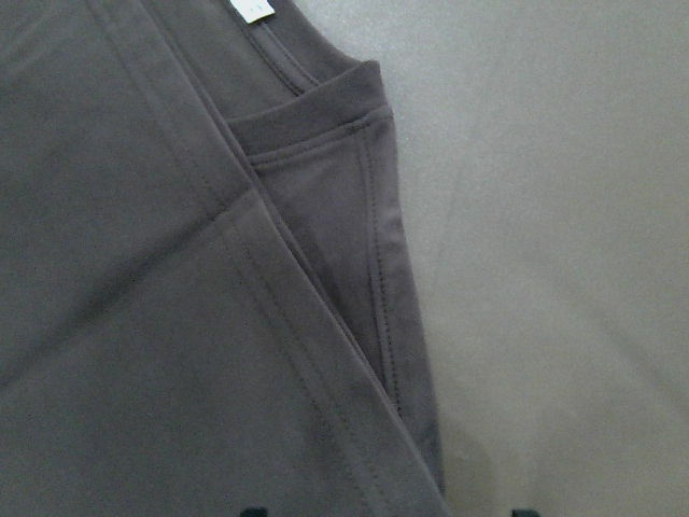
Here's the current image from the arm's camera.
Quick check: how far is the spot at pixel (163, 445) from the spot at pixel (448, 443) (centimetres)?

roughly 9.7 centimeters

Determine the distance from the spot at pixel (509, 236) to the spot at pixel (495, 423). Measure in centimetres.

roughly 6.2 centimeters

depth from camera for the spot at pixel (448, 443)
Measure in centimetres.

roughly 15.9 centimeters

If I'm looking through this camera, how far away is the spot at pixel (97, 400) (centimetres)?

roughly 17.8 centimeters

Estimate how far from the lens the spot at pixel (495, 423) is. Measure in centimetres.

roughly 15.8 centimeters

Distance of the spot at pixel (550, 157) from camera < 30 centimeters? Yes or no?

yes

I need the actual distance from the spot at pixel (97, 400) to the spot at pixel (11, 179), not the on-screen one. Measure in centimetres.

roughly 9.9 centimeters

